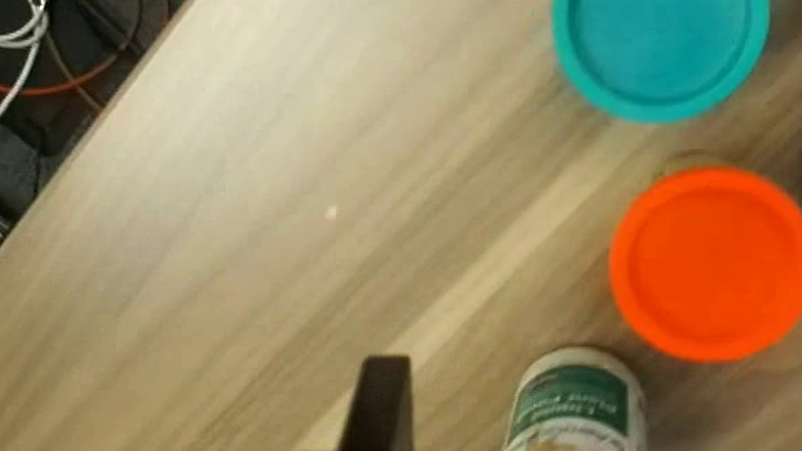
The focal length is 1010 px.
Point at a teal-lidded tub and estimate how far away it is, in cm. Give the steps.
Position in the image: (660, 14)
Edges: (552, 14), (769, 14)
Size in pixels = 769 − 552 = 217 px
Real size ≈ 5.0 cm
Depth = focal length × real size / size in pixels = 1010 × 5.0 / 217 = 23.3 cm
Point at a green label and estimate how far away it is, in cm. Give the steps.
Position in the image: (577, 396)
Edges: (515, 404), (627, 400)
Size in pixels = √((627 − 515)² + (404 − 400)²) = 112 px
Real size ≈ 3.3 cm
Depth = focal length × real size / size in pixels = 1010 × 3.3 / 112 = 29.8 cm
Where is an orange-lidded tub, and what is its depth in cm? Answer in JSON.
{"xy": [714, 264], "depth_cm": 25.8}
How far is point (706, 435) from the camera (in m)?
0.33
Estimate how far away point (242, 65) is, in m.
0.31
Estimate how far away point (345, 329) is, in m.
0.33
